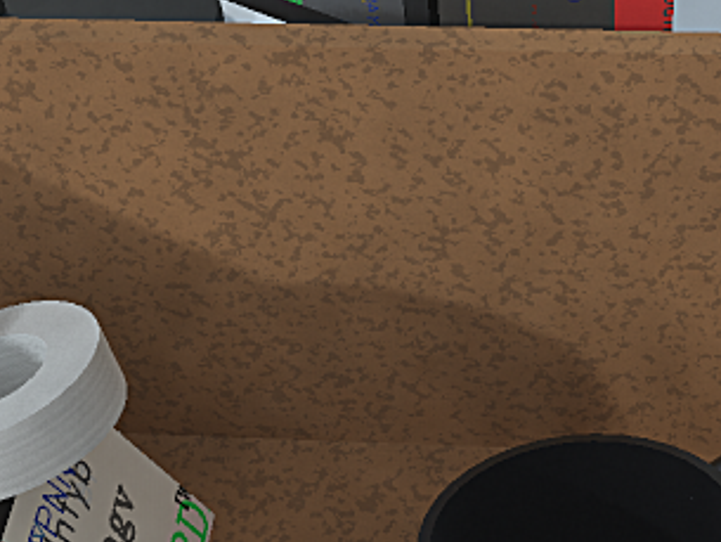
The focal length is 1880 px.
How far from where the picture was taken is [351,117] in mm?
516

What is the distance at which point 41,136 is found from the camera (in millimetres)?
537

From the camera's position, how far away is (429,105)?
0.509 metres

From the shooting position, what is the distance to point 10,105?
1.739 feet

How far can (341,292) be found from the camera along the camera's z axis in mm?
568
